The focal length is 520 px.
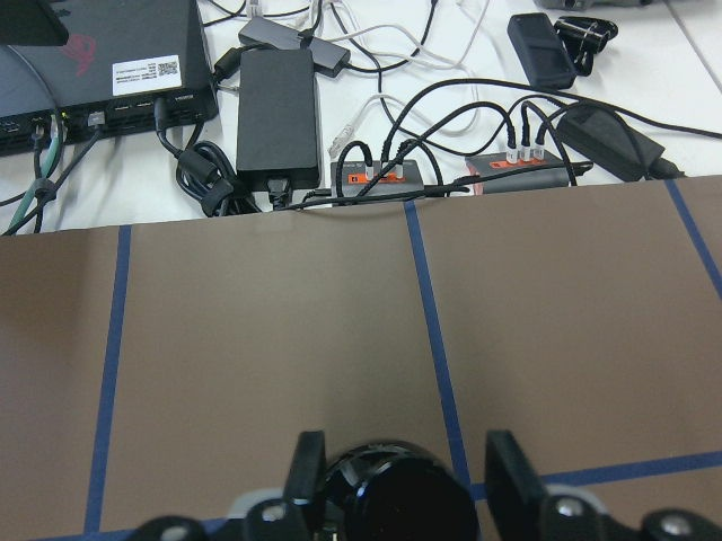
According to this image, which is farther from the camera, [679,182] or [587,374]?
[679,182]

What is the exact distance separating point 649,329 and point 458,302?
5.87 inches

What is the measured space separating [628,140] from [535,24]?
205 millimetres

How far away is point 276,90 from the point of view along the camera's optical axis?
58.2cm

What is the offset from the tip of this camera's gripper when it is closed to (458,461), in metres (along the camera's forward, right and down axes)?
(0.196, 0.051, 0.073)

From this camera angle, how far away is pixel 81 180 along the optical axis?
0.552 m

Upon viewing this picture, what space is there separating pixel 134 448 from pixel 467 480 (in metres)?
0.227

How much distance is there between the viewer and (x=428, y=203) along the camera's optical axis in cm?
45.9

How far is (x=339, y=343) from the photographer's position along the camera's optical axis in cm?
39.5

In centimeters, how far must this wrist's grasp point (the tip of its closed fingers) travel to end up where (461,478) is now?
21.4

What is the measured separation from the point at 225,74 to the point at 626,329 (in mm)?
509

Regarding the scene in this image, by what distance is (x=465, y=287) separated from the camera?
42.0cm

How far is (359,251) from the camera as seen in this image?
0.434 m

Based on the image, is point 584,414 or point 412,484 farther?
point 584,414

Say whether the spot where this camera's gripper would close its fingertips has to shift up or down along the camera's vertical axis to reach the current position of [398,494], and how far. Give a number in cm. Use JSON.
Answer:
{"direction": "down", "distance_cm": 1.9}

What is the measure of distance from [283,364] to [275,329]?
2.9 cm

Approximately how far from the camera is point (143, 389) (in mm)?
375

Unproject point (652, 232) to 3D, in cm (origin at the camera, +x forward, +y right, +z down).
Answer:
(45.1, 24.8, -3.2)

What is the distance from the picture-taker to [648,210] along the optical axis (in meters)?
0.462

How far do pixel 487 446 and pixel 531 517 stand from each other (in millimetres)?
43

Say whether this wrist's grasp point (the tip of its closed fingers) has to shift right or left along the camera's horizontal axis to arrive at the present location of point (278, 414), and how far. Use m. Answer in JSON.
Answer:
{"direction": "left", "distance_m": 0.074}

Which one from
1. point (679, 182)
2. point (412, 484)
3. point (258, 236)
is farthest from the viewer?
point (679, 182)

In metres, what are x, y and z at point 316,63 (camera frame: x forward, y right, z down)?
(0.623, -0.059, -0.246)

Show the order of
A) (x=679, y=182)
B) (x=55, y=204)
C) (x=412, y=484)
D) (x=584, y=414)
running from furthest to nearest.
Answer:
1. (x=55, y=204)
2. (x=679, y=182)
3. (x=584, y=414)
4. (x=412, y=484)

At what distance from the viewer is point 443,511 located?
16.9cm

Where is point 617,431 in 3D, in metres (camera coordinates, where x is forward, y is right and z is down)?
(0.369, 0.178, 0.115)

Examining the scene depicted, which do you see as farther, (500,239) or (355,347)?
(500,239)
